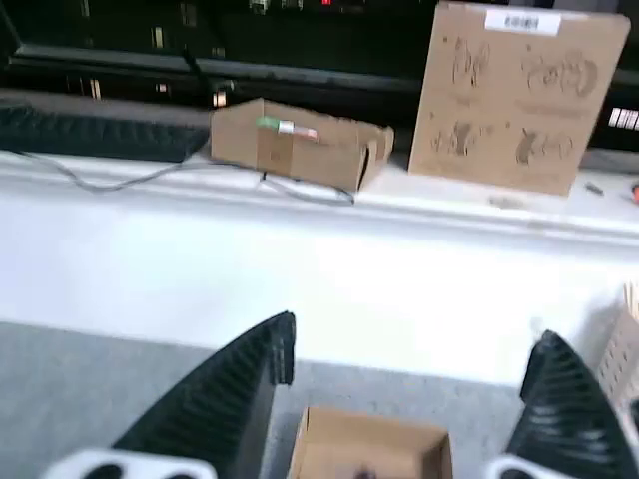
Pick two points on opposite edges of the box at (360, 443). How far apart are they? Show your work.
True span ≈ 16.5 cm
Edges: (294, 443), (450, 443)
Span in the image = 450 - 294 = 156 px
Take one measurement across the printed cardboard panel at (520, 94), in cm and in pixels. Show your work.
True span ≈ 18.7 cm
Edges: (424, 80), (601, 107)
Span in the image = √((601 - 424)² + (107 - 80)²) = 179 px
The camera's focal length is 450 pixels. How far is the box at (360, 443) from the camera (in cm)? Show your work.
Distance from the camera = focal length × true span / span in the image = 450 × 16.5 / 156 = 47.6 cm
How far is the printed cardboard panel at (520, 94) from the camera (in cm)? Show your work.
Distance from the camera = focal length × true span / span in the image = 450 × 18.7 / 179 = 47.0 cm
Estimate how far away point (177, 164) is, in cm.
51.0
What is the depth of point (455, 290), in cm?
57.0
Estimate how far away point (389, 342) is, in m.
0.613
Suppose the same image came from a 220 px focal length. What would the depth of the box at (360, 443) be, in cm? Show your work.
Distance from the camera = focal length × true span / span in the image = 220 × 16.5 / 156 = 23.3 cm
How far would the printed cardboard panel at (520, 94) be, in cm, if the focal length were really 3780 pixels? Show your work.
Distance from the camera = focal length × true span / span in the image = 3780 × 18.7 / 179 = 394.9 cm
